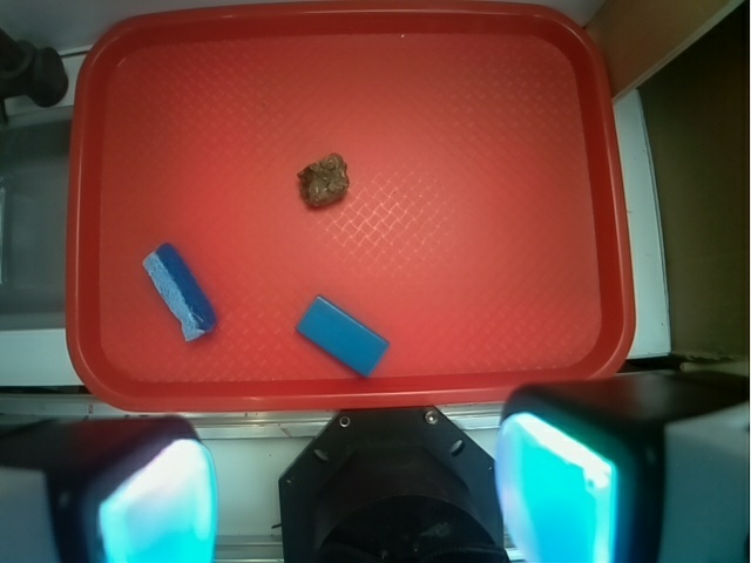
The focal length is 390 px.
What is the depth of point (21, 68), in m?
0.25
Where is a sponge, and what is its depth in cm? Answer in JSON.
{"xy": [180, 291], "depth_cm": 24.4}
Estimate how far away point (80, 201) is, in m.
0.26
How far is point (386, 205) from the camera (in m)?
0.27
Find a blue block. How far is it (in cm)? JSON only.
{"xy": [342, 337], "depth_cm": 25.6}
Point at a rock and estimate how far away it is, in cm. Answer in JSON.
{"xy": [324, 180], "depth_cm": 26.4}
